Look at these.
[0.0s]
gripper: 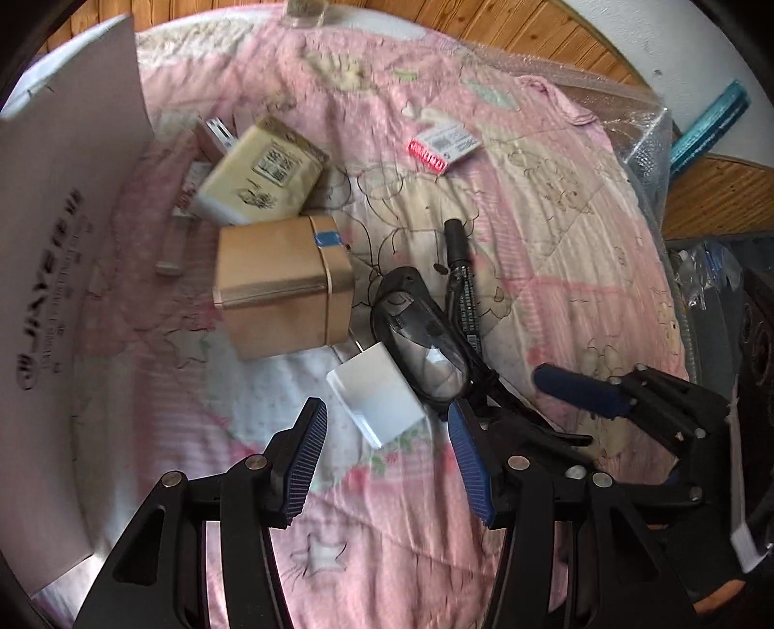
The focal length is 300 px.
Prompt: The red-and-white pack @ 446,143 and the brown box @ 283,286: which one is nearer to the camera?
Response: It looks like the brown box is nearer.

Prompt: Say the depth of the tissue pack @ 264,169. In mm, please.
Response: 132 millimeters from the camera.

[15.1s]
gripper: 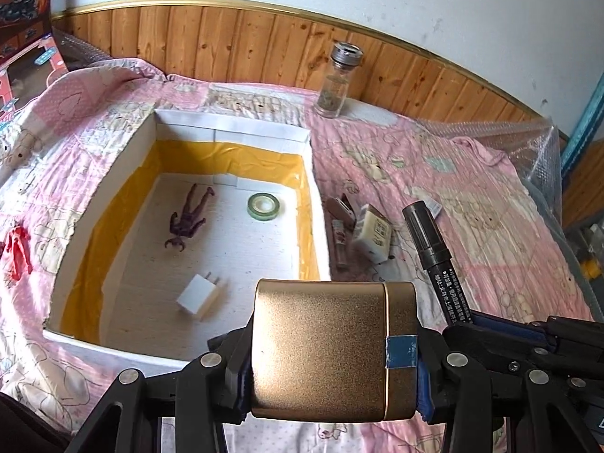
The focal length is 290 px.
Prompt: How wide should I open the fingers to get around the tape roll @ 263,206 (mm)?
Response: About 49 millimeters, judging by the image.

